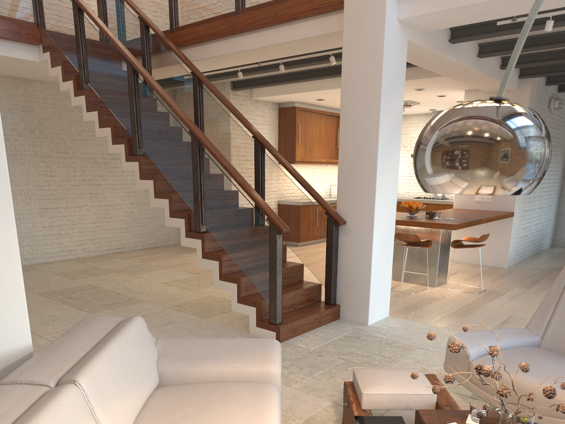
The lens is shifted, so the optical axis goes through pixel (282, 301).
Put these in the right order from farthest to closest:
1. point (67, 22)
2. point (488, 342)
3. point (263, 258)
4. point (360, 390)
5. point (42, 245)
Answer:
point (42, 245), point (67, 22), point (263, 258), point (488, 342), point (360, 390)

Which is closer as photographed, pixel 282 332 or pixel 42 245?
pixel 282 332

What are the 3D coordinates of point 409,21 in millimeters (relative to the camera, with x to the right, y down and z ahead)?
(1158, -2562, 4397)

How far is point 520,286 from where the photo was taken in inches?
263

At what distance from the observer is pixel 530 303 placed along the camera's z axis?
5.83 metres

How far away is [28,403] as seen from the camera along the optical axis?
5.67 feet

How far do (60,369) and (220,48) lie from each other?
5.02m

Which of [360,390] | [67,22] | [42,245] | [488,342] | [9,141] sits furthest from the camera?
[42,245]

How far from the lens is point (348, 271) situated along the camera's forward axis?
499cm

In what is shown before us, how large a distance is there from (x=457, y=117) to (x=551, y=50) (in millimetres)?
6510

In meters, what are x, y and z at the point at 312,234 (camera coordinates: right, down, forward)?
(0.31, -0.72, 5.12)

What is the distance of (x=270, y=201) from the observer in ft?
17.7

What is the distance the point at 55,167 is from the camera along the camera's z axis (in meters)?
7.97

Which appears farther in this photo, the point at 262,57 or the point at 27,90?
the point at 27,90

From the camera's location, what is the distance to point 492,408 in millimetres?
3256

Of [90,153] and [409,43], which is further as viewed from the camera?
[90,153]

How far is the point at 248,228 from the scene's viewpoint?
4.48m

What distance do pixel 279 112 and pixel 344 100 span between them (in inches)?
208

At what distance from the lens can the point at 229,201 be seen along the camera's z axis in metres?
4.56

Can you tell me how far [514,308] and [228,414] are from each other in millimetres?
4526

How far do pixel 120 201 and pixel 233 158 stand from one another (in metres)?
4.14

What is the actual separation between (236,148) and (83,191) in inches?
161

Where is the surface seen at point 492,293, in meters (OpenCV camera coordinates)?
(2.76, -0.11, 6.32)
